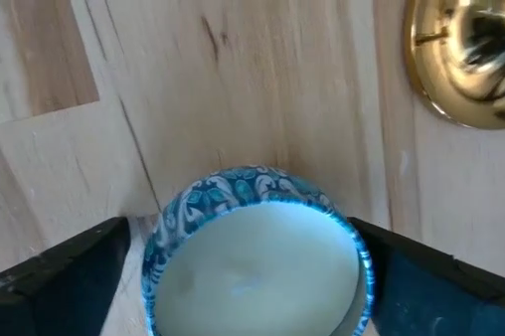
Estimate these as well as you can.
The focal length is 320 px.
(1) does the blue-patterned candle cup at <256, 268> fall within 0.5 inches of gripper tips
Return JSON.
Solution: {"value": false}
